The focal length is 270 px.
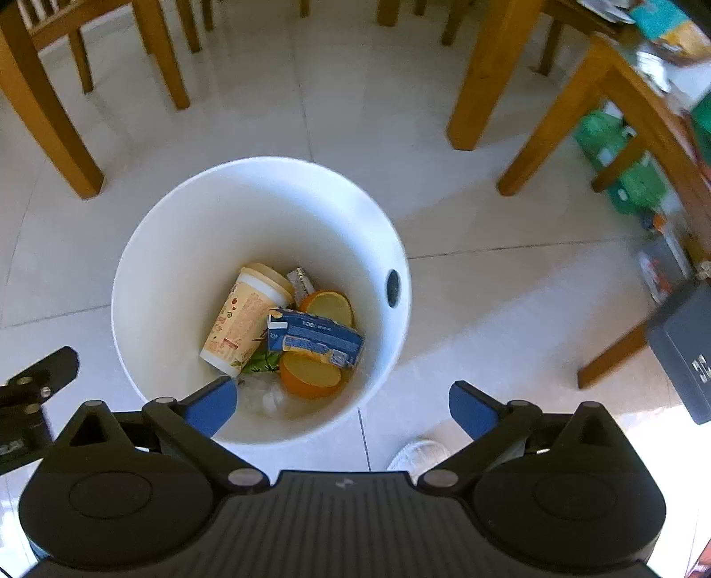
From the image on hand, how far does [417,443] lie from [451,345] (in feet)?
0.603

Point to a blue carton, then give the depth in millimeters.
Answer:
[317,338], 357 millimeters

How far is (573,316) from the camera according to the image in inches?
20.36

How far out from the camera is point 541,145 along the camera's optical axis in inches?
17.14

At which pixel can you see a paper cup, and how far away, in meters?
(244, 320), 0.356 meters

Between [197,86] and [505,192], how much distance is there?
0.925 metres

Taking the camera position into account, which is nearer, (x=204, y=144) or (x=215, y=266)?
(x=215, y=266)

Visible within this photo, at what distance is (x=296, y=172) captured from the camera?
259 mm

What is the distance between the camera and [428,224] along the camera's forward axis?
565 mm

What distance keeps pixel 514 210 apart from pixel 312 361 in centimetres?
58.6

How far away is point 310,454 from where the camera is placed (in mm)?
409

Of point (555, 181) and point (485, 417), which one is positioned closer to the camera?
point (485, 417)

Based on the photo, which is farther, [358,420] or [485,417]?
[358,420]

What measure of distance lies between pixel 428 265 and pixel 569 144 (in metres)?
0.857

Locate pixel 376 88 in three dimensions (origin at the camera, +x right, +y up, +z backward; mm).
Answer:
(77, 629, -686)

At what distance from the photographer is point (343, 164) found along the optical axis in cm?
60.2

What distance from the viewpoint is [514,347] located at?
19.36 inches

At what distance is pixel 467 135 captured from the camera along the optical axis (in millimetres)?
612

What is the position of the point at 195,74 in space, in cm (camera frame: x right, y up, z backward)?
(-51.1, 74.8, -63.4)

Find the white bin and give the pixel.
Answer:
(262, 178)
